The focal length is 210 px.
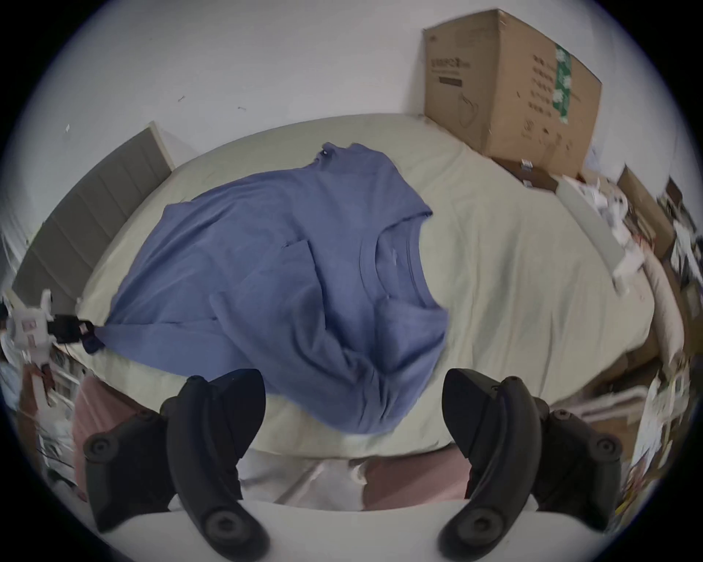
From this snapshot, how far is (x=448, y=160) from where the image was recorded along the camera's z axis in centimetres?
42.3

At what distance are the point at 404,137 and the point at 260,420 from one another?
0.72 metres

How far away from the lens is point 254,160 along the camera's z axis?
53.8cm

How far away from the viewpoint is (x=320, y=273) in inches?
9.28

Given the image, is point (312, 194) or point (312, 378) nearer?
point (312, 378)

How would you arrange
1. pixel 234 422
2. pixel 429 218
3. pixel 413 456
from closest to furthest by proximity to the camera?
pixel 234 422
pixel 413 456
pixel 429 218

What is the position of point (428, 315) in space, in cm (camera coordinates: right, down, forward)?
(7.6, 3.4, 19.6)

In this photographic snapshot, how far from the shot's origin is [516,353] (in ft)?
0.56

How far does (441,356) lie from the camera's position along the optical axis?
18.2 centimetres

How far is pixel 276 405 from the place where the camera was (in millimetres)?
167

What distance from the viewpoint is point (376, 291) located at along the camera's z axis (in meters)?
0.22

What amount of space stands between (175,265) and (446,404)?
1.443ft

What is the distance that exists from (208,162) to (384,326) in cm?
98.5

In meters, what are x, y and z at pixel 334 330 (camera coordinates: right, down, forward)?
(-0.017, 0.048, 0.201)

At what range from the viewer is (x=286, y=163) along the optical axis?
1.542 ft

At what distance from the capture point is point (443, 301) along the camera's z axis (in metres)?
0.22

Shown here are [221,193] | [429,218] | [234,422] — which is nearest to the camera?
[234,422]

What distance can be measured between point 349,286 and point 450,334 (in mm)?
119

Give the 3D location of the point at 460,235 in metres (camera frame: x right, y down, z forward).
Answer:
(0.158, -0.067, 0.271)

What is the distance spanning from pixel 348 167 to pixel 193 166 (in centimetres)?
88.8

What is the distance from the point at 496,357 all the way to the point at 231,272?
1.128 feet

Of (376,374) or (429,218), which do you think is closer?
(376,374)
